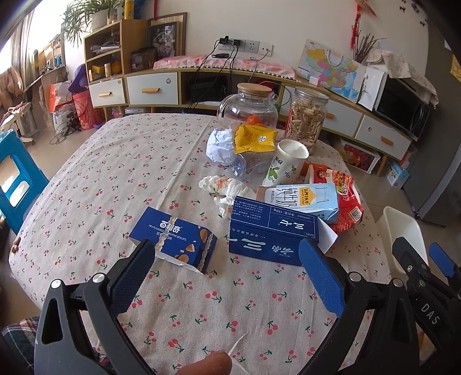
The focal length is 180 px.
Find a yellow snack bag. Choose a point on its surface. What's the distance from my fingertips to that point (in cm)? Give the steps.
Where the fingertips would meet: at (226, 237), depth ~ 13.1 cm
Yellow snack bag: at (253, 138), depth ~ 29.9 cm
Forward = object depth - fingertip depth = 29.9 - 13.1 = 16.8 cm
Right of the fingertips ~ 4.7 cm
Down from the fingertips ~ -12.6 cm
Total distance = sqrt(forward**2 + right**2 + down**2) = sqrt(16.8**2 + 4.7**2 + (-12.6)**2) = 21.5 cm
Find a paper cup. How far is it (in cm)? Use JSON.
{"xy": [290, 155], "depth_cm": 24.8}
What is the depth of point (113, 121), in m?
0.497
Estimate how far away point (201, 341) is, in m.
0.139
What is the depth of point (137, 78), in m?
0.809
